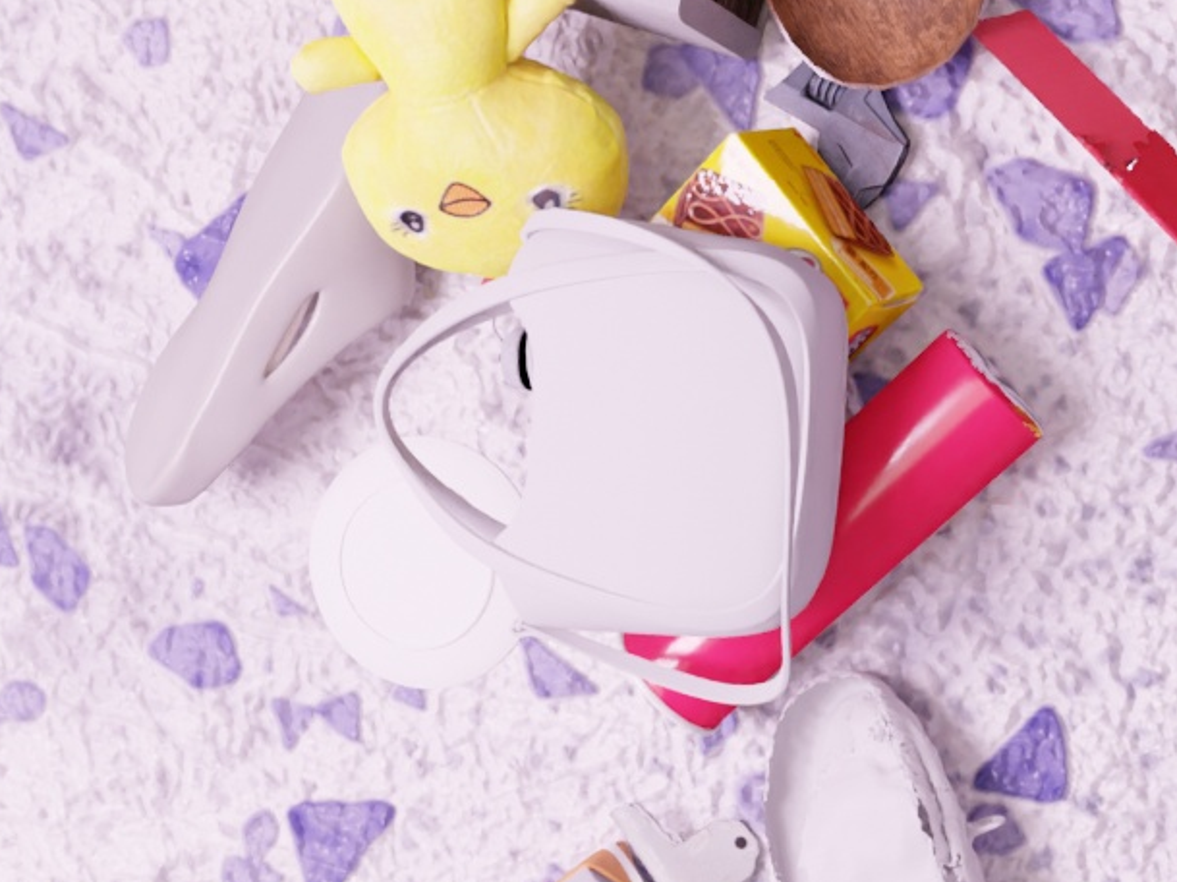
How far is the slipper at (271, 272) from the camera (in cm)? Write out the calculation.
Opposite edges: (376, 87), (147, 505)
Real size across the view: about 24.4 cm
Apparent size = sqrt((376 - 147)^2 + (505 - 87)^2) = 477 px
Focal length: about 1770 px
Distance = focal length * real size / apparent size = 1770 * 24.4 / 477 = 90.5 cm
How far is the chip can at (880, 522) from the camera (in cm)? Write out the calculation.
Opposite edges: (649, 690), (999, 379)
Real size across the view: about 22.4 cm
Apparent size = sqrt((999 - 649)^2 + (690 - 379)^2) = 468 px
Distance = focal length * real size / apparent size = 1770 * 22.4 / 468 = 84.7 cm
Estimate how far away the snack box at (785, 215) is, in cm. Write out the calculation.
Opposite edges: (703, 160), (912, 305)
Real size across the view: about 12.0 cm
Apparent size = sqrt((912 - 703)^2 + (305 - 160)^2) = 254 px
Distance = focal length * real size / apparent size = 1770 * 12.0 / 254 = 83.6 cm
